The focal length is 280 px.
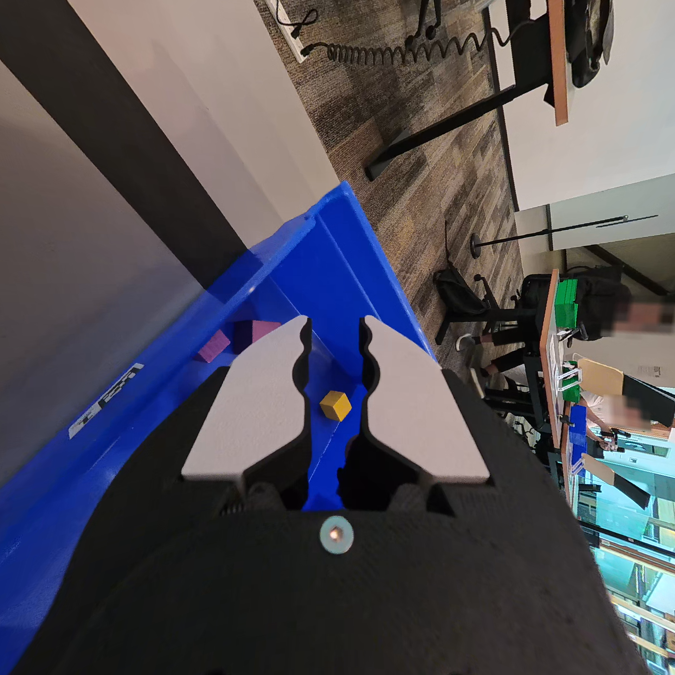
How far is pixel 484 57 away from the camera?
9.546ft

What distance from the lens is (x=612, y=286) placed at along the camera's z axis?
2.05m

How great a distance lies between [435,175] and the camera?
2126mm

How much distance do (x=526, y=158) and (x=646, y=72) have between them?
1026mm

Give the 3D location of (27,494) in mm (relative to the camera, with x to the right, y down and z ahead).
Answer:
(-90, 45, 82)

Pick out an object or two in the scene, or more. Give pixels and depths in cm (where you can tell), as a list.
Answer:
- coiled cable (383, 55)
- grey table (72, 292): 14.9 cm

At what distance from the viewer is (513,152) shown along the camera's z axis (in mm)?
3431

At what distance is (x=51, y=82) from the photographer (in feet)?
0.47

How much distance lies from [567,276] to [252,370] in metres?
2.83

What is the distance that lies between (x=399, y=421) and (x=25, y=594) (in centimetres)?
20.5

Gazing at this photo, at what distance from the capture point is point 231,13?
0.685ft

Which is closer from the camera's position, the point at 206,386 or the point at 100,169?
the point at 206,386

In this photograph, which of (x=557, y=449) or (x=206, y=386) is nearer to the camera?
(x=206, y=386)

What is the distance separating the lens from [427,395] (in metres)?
0.08

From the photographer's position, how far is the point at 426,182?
2.03 metres

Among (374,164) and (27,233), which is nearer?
(27,233)

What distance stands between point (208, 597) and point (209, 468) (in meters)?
0.03

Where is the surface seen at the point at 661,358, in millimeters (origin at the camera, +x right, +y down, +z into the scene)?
(5568, 353, 4862)
